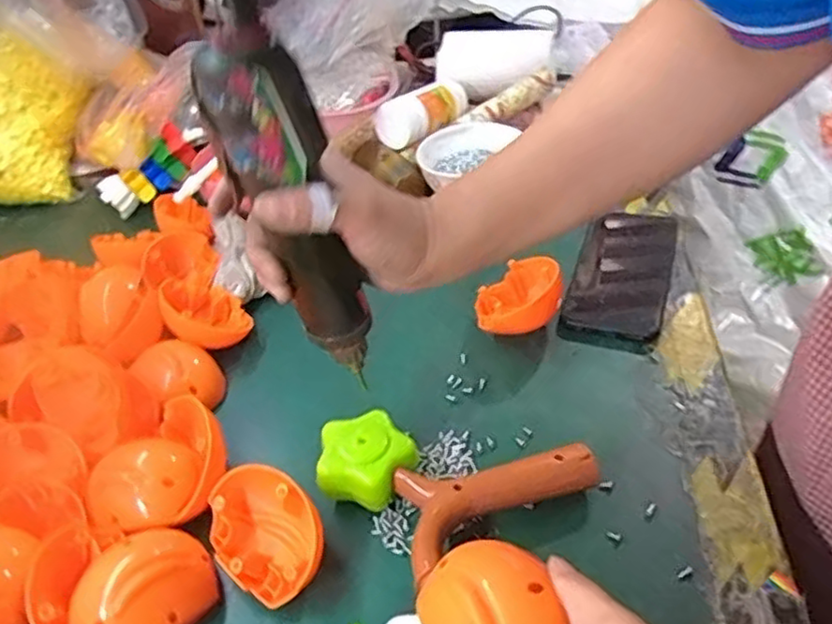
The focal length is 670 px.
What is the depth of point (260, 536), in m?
0.409
